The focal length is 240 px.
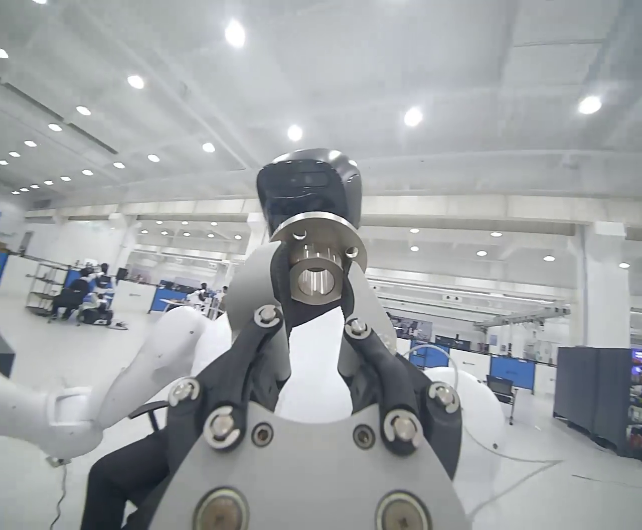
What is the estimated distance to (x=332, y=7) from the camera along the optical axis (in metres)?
2.789

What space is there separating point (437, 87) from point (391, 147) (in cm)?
128.3

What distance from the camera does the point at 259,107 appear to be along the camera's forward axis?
4.252m

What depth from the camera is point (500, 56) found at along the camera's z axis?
115.99 inches

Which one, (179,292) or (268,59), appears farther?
(179,292)

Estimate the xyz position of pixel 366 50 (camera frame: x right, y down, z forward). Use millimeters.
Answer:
(752, -3063, 3215)

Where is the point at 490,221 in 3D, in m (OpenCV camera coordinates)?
(4.267, -1.128, 5.612)

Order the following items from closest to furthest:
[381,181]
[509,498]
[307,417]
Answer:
[307,417], [509,498], [381,181]

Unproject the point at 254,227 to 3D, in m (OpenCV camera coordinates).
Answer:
(-1.756, -1.220, 7.159)

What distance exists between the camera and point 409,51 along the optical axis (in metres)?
3.126

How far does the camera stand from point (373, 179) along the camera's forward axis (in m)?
5.496

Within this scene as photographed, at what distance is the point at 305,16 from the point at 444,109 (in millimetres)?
2533

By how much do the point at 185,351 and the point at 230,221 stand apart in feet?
24.802

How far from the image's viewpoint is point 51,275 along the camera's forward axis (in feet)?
16.094

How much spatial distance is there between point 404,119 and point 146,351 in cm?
497.9

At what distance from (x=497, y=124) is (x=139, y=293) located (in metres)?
9.121

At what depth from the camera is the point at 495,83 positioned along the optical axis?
329.5 cm

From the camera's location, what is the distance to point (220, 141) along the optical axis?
5.112 metres

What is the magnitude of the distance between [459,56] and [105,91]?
20.036ft

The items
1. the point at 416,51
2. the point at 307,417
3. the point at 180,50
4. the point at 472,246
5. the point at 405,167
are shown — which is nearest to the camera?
the point at 307,417

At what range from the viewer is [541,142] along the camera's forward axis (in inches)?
156.87

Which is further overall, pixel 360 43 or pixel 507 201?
pixel 507 201

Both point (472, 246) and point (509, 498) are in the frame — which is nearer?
point (509, 498)
